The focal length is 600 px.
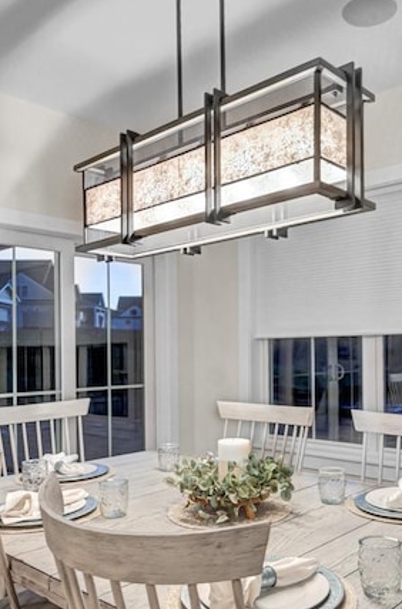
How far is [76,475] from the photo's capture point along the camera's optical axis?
2.29 metres

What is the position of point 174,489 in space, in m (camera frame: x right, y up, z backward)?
(-0.09, -0.66, -2.10)

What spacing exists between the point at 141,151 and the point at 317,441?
6.61 ft

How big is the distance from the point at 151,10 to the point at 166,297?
1.93 meters

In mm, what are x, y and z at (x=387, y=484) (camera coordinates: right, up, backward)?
(758, -735, -2323)

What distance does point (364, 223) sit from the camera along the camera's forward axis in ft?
11.0

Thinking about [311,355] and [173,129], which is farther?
[311,355]

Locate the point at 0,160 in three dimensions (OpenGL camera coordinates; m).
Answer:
(-1.06, 0.76, -3.57)

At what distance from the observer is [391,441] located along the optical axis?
3145mm

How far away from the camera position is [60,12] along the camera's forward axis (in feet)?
9.06

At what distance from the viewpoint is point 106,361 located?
400cm

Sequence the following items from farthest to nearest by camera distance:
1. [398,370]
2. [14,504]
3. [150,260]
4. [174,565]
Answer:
[150,260] → [398,370] → [14,504] → [174,565]

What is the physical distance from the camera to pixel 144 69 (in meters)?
3.24

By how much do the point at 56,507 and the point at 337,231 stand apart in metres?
2.67

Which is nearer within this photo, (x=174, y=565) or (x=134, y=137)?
(x=174, y=565)

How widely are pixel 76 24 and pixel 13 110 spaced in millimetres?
947

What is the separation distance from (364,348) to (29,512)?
2.16 m

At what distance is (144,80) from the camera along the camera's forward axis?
11.1ft

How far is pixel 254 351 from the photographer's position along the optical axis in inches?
155

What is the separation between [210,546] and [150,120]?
3472mm

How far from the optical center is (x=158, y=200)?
1.98m

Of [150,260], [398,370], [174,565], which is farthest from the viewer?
[150,260]

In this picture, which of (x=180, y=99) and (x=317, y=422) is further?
(x=317, y=422)
